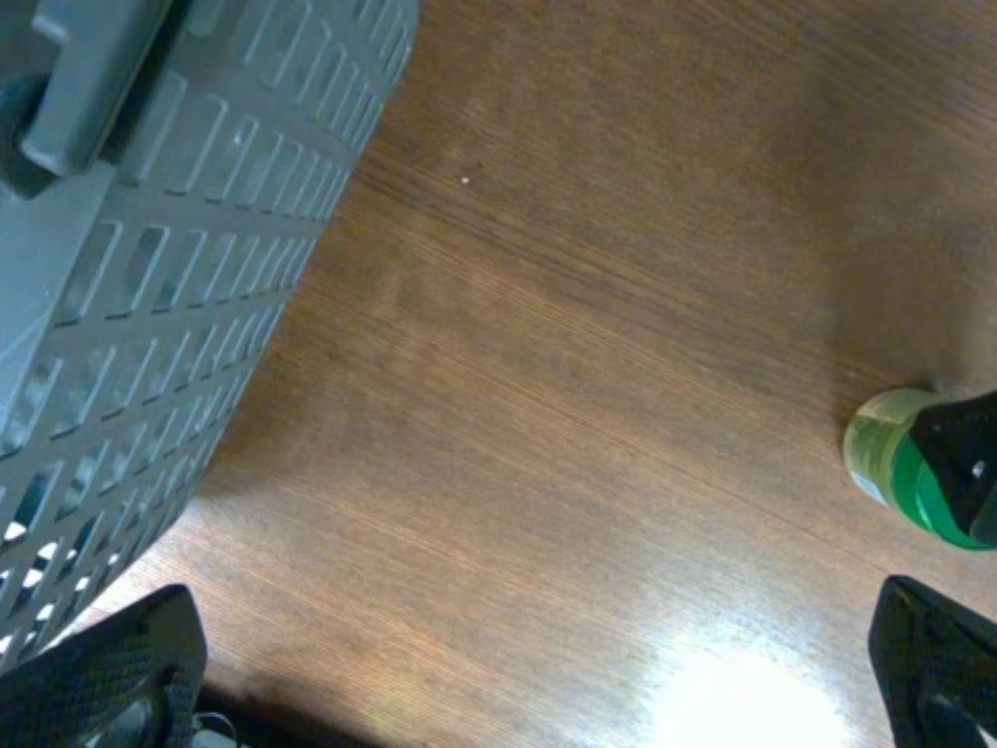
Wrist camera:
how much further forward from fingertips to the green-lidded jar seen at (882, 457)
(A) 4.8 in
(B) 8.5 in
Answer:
B
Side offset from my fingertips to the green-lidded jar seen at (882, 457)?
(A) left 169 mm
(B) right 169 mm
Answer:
B
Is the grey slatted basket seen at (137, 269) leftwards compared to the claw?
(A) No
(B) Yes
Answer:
B
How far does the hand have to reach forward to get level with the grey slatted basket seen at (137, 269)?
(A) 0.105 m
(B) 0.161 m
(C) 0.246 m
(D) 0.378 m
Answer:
A
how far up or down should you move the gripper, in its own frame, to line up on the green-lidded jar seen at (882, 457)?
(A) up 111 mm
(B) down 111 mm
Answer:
B
